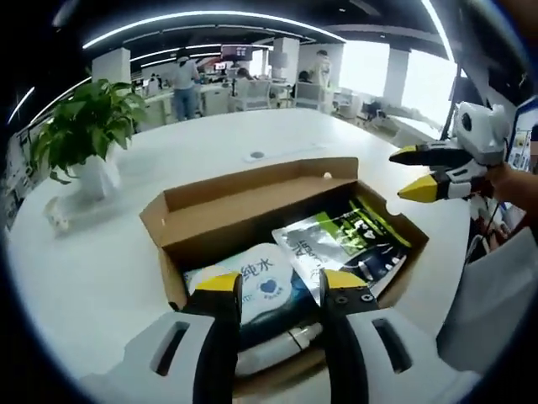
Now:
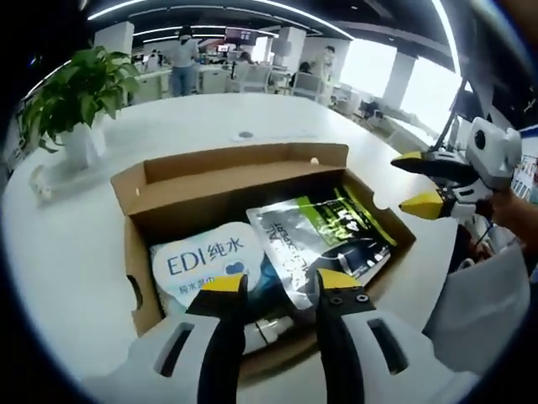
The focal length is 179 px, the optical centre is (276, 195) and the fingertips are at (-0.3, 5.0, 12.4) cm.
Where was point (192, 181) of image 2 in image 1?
[213, 207]
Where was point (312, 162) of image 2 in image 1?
[325, 176]
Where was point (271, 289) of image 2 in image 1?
[302, 301]
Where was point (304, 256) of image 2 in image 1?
[328, 267]
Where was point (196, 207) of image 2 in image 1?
[224, 233]
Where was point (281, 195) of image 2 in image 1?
[301, 214]
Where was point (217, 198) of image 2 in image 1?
[244, 223]
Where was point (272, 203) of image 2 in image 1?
[294, 222]
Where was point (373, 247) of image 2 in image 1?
[390, 252]
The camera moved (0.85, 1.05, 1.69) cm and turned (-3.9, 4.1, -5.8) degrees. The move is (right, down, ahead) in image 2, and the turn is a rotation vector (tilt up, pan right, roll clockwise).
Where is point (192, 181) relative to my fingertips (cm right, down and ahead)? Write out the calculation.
Match in image 1: (213, 207)
Lens distortion: small
With the camera's turn undone = (213, 207) rotated by (3.9, -4.1, 5.8) degrees = (198, 188)
Parallax in y = 188 − 181 = 7 px, too small to triangulate
Estimated depth ≈ 25.4 cm
Right of the camera ≈ -13.0 cm
Down from the camera ≈ -2.2 cm
Offset = (right, down, depth) − fingertips = (-13.0, -2.2, 25.4) − (-0.3, 5.0, 12.4) = (-12.7, -7.2, 13.0) cm
Would closing now pinch that exact spot? no
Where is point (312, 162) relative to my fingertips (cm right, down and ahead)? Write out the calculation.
Match in image 1: (325, 176)
Lens distortion: small
With the camera's turn undone = (325, 176) rotated by (3.9, -4.1, 5.8) degrees = (314, 168)
Parallax in y = 168 − 162 = 6 px, too small to triangulate
Estimated depth ≈ 33.1 cm
Right of the camera ≈ 6.8 cm
Down from the camera ≈ -6.4 cm
Offset = (right, down, depth) − fingertips = (6.8, -6.4, 33.1) − (-0.3, 5.0, 12.4) = (7.1, -11.4, 20.7) cm
Would closing now pinch that exact spot? no
